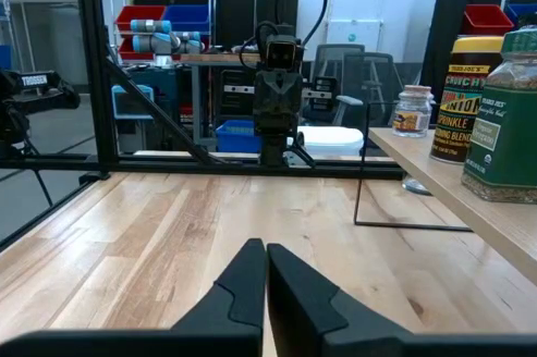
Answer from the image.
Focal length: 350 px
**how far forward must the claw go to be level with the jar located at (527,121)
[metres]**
0.124 m.

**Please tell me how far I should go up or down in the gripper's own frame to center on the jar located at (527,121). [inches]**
Up by 0.9 in.

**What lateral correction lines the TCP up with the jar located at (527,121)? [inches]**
Right by 6.8 in.

